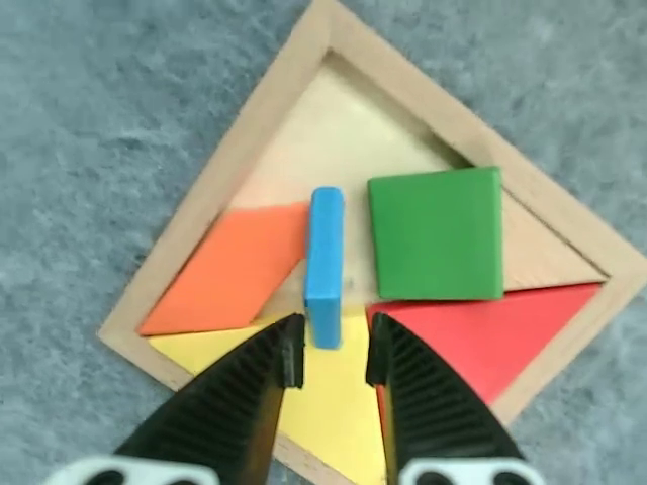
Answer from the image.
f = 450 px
Q1. If a pointer moved straight across the picture from left to right, would it pass the orange parallelogram before the yellow triangle at (x=334, y=404)?
A1. Yes.

Q2. Which horizontal direction in the image must a gripper holding the orange parallelogram go to deliver it to the green square, right or left?
A2. Right.

Q3. If the red triangle at (x=495, y=327) tows the yellow triangle at (x=334, y=404) behind it, which way is the pair heading in the image, left or right?
A3. Right.

Q4. If you slide a sheet of paper up over the printed photo from its bottom edge, which of the orange parallelogram or the yellow triangle at (x=334, y=404) gets hidden first?
A4. The yellow triangle.

